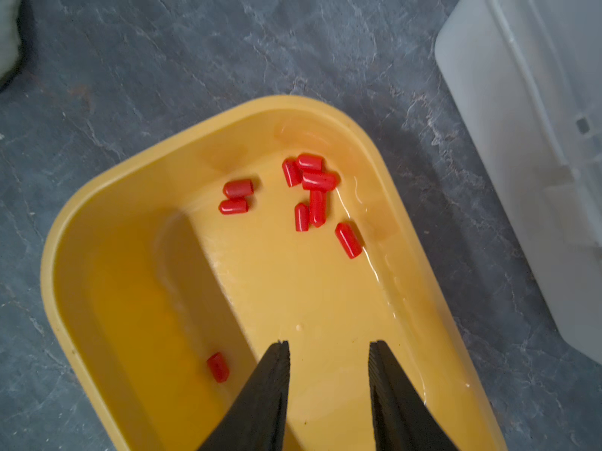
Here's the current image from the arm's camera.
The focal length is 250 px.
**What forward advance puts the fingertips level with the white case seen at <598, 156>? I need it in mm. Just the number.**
53

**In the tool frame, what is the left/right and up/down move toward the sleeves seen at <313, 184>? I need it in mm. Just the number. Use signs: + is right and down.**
-12, -31

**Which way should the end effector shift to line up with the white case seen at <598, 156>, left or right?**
right

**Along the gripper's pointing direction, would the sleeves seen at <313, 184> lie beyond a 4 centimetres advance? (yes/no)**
yes

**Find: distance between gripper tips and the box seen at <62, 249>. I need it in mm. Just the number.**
123

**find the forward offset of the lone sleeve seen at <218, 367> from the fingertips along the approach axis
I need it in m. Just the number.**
0.049

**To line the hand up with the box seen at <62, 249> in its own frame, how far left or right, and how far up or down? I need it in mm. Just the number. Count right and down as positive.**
-117, -27

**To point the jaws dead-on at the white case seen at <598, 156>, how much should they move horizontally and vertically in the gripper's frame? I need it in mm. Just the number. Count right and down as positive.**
122, -60

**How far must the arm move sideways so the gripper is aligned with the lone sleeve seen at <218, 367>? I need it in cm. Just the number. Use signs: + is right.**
-7.7

